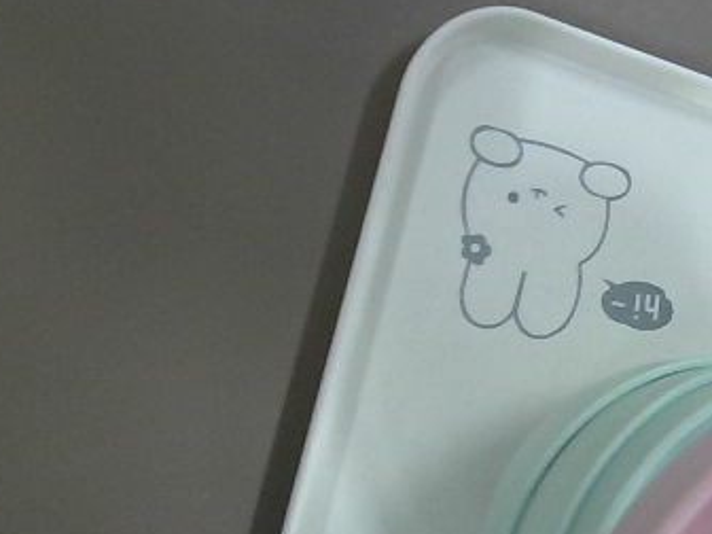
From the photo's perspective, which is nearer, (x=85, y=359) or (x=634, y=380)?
(x=85, y=359)

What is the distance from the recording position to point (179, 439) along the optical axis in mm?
296

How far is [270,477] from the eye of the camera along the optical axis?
0.303 m

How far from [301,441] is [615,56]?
0.522ft

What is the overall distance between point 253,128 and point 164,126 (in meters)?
0.025

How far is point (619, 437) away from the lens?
0.282 meters

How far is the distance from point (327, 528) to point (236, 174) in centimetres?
11.1

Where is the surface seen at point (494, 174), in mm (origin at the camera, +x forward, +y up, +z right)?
(313, 30, 44)

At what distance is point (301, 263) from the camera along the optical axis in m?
0.301

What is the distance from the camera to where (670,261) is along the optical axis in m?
0.332

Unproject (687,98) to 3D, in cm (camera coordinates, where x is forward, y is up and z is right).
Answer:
(32.7, 5.8, 11.3)

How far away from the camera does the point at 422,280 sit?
310 millimetres

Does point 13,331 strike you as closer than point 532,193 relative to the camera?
Yes

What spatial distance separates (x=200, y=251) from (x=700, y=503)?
16.6 cm

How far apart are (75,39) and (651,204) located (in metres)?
0.188

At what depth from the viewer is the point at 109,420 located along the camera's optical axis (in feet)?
0.954

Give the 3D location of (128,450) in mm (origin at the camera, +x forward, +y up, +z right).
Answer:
(293, -52, -64)

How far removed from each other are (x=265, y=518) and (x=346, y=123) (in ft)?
0.398

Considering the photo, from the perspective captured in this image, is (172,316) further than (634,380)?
No

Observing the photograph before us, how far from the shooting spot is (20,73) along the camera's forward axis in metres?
0.279

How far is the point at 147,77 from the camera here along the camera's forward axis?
288 millimetres
